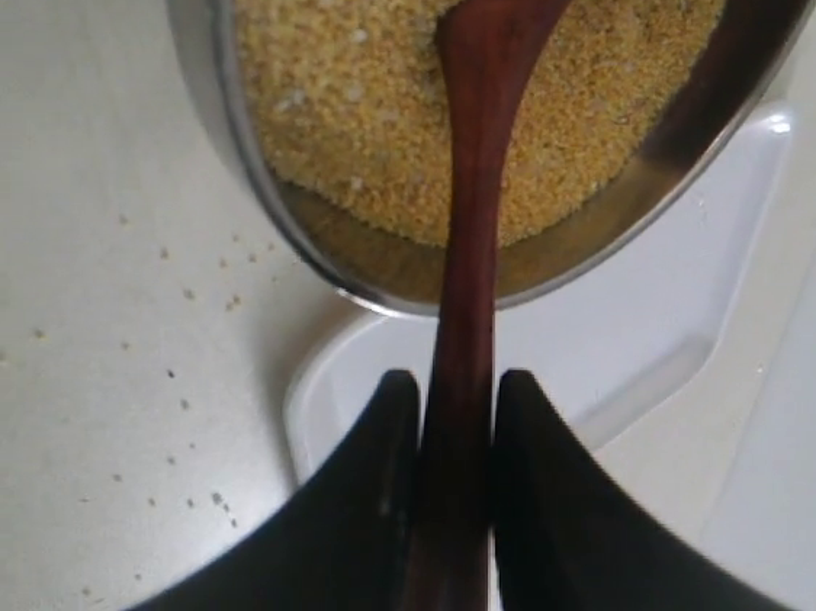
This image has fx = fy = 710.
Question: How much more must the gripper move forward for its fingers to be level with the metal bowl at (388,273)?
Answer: 0.6 inches

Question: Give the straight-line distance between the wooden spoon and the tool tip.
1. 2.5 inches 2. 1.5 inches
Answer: 1

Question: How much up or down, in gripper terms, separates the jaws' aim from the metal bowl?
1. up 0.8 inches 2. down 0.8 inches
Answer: 1

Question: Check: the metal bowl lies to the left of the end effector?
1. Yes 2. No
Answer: 1

